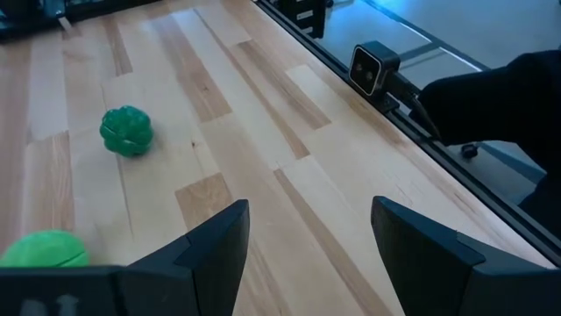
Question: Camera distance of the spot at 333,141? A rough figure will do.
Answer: Around 30 cm

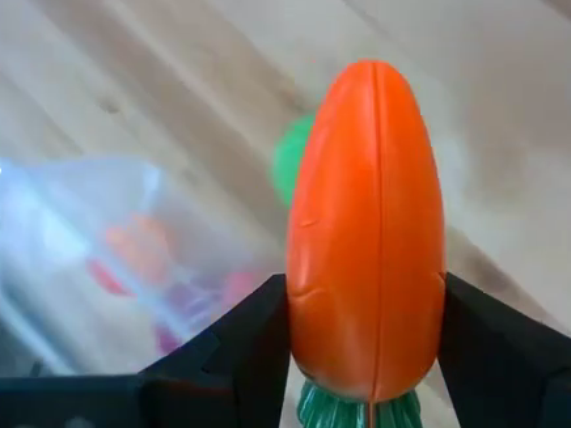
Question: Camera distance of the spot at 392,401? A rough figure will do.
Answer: Around 9 cm

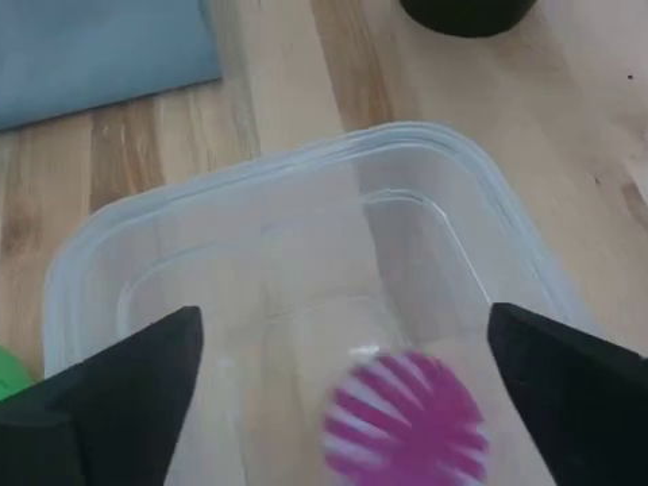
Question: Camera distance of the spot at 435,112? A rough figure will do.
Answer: Around 23 cm

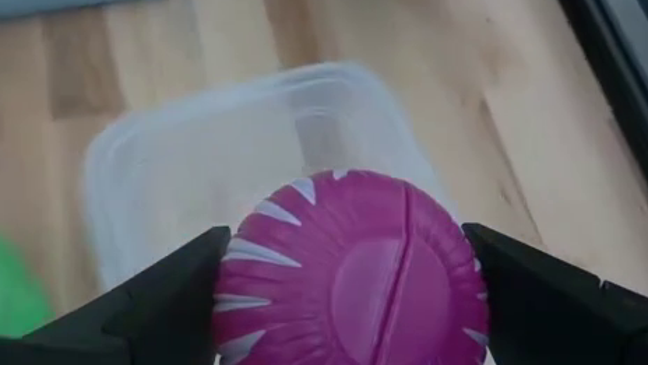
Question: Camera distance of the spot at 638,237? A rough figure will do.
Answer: Around 30 cm

